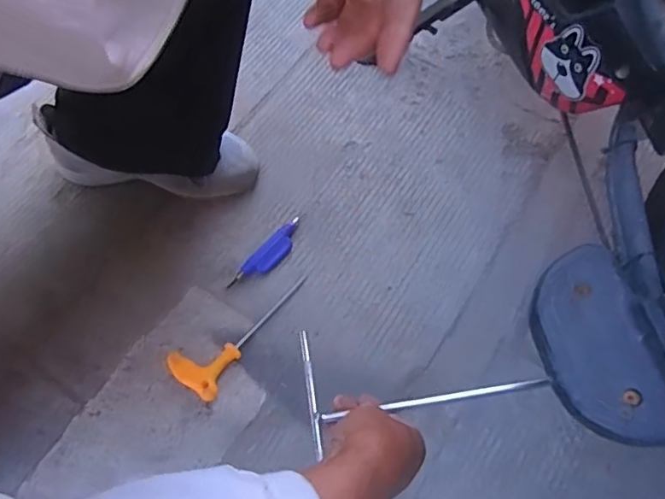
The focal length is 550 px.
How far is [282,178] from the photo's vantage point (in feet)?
2.248

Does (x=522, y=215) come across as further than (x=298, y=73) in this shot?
No

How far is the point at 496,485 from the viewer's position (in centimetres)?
53.2

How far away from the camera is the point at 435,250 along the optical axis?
2.106 feet

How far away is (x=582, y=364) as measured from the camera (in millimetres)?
399

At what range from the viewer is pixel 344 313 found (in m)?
0.613

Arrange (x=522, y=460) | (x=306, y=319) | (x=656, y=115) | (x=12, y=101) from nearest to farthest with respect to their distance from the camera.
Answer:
(x=656, y=115) → (x=522, y=460) → (x=306, y=319) → (x=12, y=101)

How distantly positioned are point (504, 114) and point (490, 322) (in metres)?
0.291

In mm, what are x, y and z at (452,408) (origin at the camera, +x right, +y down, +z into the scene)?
(122, 160, 562)

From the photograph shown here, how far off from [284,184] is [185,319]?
20.1cm

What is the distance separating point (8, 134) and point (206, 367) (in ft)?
1.359

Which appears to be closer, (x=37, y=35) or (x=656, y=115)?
(x=37, y=35)

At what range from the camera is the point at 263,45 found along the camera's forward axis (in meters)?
0.787

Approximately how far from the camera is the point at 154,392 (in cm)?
57.8

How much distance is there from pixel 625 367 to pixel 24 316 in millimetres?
597

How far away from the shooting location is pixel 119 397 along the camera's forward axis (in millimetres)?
578

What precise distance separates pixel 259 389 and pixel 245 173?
0.828 ft

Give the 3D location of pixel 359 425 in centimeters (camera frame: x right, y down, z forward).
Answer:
(2.0, 12.7, 40.1)

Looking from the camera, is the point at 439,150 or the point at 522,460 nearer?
the point at 522,460

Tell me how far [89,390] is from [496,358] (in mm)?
431

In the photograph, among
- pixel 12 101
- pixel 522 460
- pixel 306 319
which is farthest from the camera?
pixel 12 101

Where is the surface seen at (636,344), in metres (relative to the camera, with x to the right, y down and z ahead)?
(0.215, 0.067, 0.393)

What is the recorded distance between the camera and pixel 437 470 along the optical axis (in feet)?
1.760
